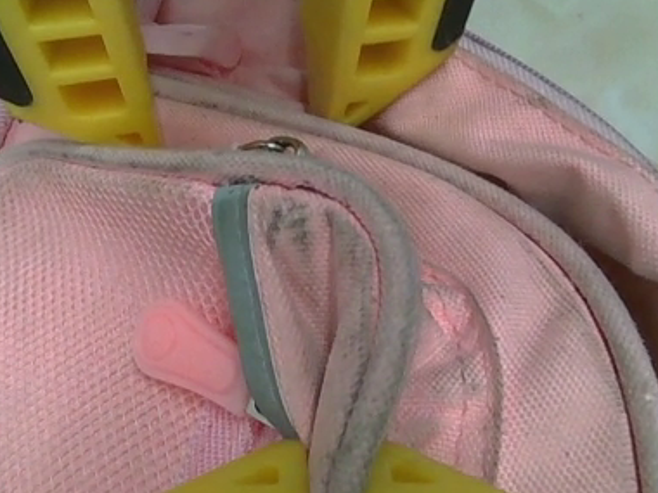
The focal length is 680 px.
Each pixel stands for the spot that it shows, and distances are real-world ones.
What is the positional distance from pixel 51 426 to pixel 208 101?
7.7 cm

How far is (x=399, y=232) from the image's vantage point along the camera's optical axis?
0.095 m

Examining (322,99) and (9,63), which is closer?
(9,63)

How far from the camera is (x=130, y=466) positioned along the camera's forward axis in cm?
11.6

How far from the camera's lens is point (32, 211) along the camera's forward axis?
0.132 metres

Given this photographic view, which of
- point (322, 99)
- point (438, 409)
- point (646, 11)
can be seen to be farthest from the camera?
point (646, 11)

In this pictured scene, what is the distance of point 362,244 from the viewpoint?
9.7 cm

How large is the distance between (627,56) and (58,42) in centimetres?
14.8

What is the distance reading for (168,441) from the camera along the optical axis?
0.382 ft

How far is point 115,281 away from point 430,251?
0.190 feet

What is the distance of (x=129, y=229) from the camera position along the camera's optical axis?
12.5 centimetres

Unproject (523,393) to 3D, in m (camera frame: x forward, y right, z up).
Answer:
(0.110, 0.031, -0.024)

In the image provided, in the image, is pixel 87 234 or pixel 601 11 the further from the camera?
pixel 601 11

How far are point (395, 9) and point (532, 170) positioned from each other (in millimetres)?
41

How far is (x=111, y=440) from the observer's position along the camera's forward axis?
0.386 feet

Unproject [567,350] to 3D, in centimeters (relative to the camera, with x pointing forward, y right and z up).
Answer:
(11.3, 3.9, -1.7)

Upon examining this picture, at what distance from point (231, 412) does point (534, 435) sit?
0.049 m

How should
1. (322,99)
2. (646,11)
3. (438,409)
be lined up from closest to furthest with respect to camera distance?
1. (438,409)
2. (322,99)
3. (646,11)

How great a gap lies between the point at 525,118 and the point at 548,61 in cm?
6.8

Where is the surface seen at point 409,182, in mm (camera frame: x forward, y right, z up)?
(132, 16, 12)

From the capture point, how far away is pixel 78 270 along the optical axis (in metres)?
0.127

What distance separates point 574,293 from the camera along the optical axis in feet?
0.387

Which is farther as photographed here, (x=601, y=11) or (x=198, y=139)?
(x=601, y=11)
